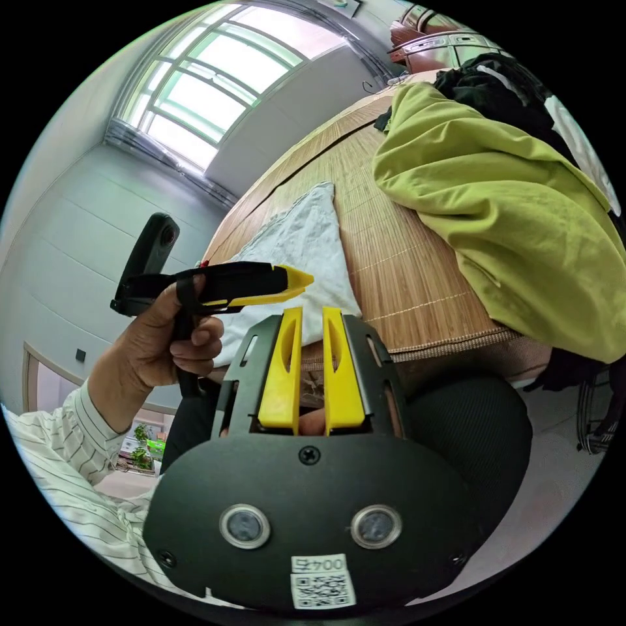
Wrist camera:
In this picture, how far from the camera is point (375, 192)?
roughly 24.7 cm

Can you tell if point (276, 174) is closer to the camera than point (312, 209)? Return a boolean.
false

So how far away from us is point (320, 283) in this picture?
roughly 22.1 cm

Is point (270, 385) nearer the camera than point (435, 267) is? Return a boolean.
true

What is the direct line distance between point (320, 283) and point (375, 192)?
roughly 19.0 cm

